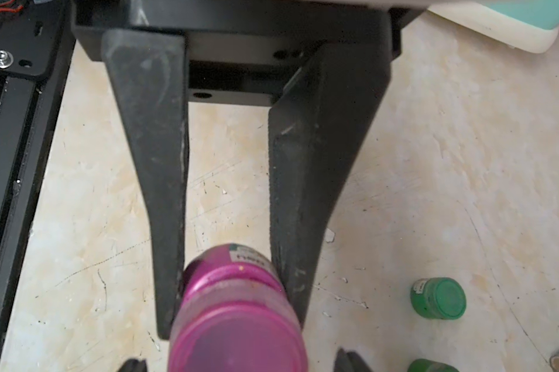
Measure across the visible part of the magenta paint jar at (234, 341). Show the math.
Actual size ~ 3.2 cm
Opposite edges: (171, 335), (305, 349)
Size in the image = sqrt((305 - 171)**2 + (349 - 335)**2) = 135 px
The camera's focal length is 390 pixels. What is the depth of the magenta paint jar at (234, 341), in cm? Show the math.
Distance from the camera = focal length * actual size / size in the image = 390 * 3.2 / 135 = 9.2 cm
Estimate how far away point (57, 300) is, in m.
0.304
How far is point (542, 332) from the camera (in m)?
0.401
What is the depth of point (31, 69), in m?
0.347
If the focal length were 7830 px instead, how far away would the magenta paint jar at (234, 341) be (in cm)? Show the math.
Distance from the camera = focal length * actual size / size in the image = 7830 * 3.2 / 135 = 185.6 cm
